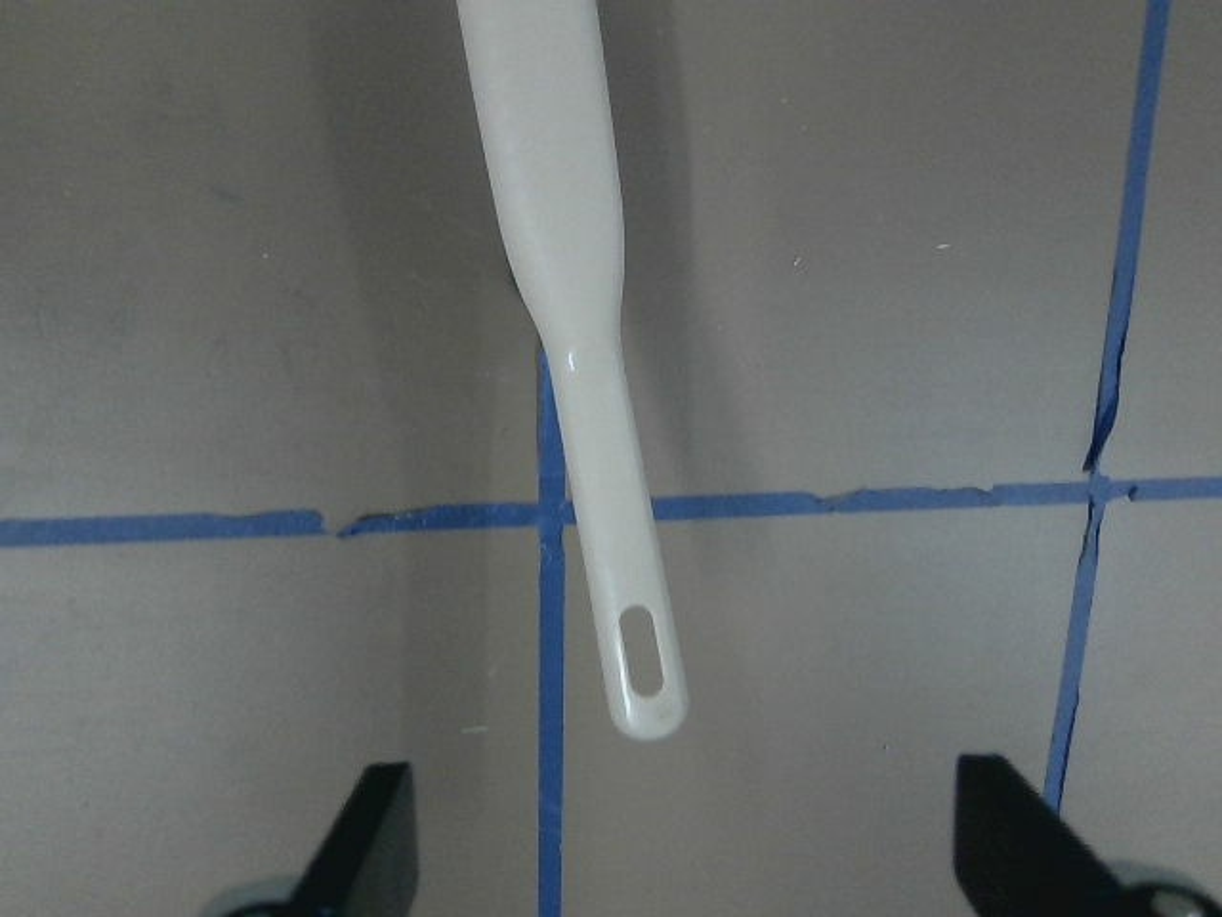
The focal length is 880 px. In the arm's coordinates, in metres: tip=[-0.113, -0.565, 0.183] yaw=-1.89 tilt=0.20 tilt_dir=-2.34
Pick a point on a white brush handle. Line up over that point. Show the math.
White brush handle: pixel (531, 48)
Where the gripper would land: (590, 590)
Offset right in the image ≈ -0.012 m
Offset up in the image ≈ 0.156 m
Image right, in the arm's axes = (cos(yaw), sin(yaw)) = (cos(-1.89), sin(-1.89)) = (-0.314, -0.949)
Image up, in the arm's axes = (-sin(yaw), cos(yaw)) = (0.949, -0.314)
Move = offset right · image right + offset up · image up = -0.012 · (-0.314, -0.949) + 0.156 · (0.949, -0.314) = (0.152, -0.038) m
New position = tip + move = (-0.113, -0.565) + (0.152, -0.038) = (0.039, -0.603) m
Distance to move = √(0.152² + (-0.038)²) = 0.157 m
Lined up already (within 0.02 m)? 0.157 ≥ 0.02, so no
